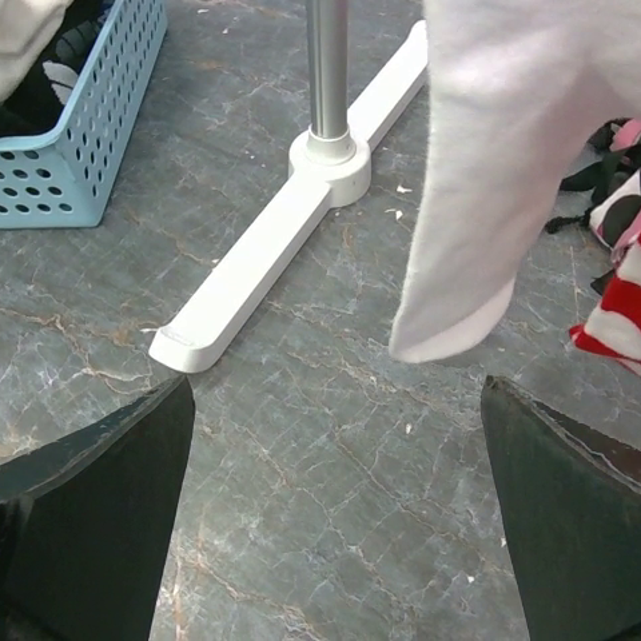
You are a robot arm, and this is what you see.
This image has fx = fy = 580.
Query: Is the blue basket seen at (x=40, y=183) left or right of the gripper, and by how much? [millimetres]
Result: 188 millimetres to the left.
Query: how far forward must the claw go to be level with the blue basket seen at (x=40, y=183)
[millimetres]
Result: 213 millimetres.
